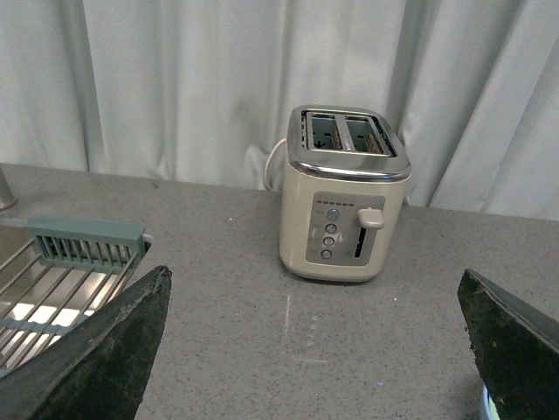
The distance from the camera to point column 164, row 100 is 62.3 cm.
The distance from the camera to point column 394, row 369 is 38.7 cm.
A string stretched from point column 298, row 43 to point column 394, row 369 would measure 47.4 cm.
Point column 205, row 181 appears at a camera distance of 69.0 cm.
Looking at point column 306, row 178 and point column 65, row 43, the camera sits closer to point column 306, row 178.
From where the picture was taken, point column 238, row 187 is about 69.7 cm away.
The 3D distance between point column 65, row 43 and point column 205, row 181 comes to 32.8 cm.
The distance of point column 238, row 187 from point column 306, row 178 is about 31.5 cm.
